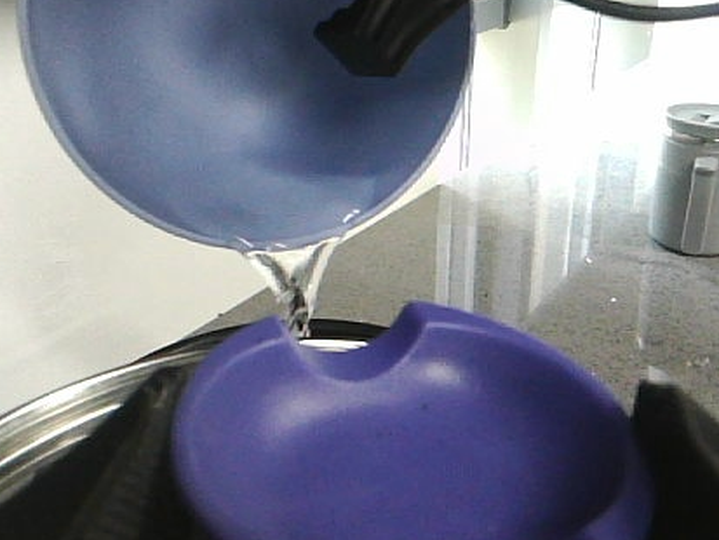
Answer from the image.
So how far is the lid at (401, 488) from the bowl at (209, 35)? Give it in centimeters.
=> It comes to 22.7cm.
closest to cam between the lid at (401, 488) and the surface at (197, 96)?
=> The nearer one is the lid at (401, 488).
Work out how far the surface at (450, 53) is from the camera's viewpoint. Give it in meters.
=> 0.296m, roughly.
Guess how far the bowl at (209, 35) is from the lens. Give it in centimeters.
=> About 30.4cm.
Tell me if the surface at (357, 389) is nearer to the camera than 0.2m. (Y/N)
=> Y
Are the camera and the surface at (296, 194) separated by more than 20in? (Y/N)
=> N
